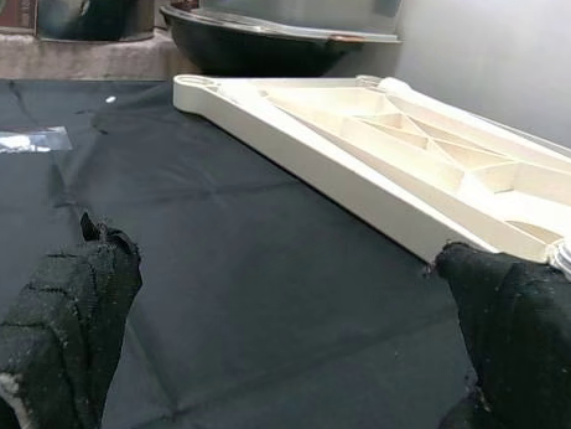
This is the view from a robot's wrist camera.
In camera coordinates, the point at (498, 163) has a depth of 51.2 cm.
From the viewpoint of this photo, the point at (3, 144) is 42.0 cm away.
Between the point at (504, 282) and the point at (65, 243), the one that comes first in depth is the point at (504, 282).
